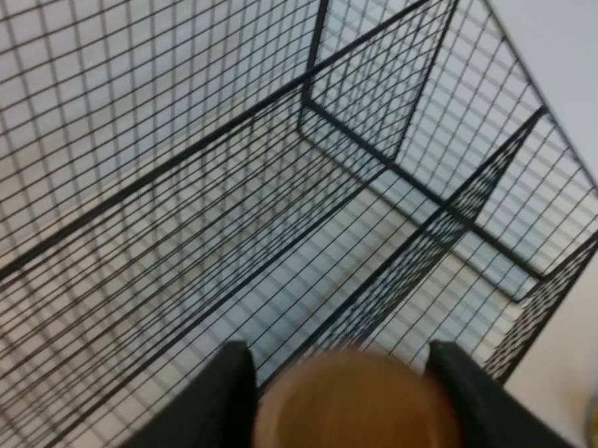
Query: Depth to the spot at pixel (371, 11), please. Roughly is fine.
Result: ~64 cm
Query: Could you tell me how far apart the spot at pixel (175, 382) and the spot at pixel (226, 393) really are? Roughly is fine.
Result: ~30 cm
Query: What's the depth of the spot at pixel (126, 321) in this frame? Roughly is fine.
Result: ~39 cm
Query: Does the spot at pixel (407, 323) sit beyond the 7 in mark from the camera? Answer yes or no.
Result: yes
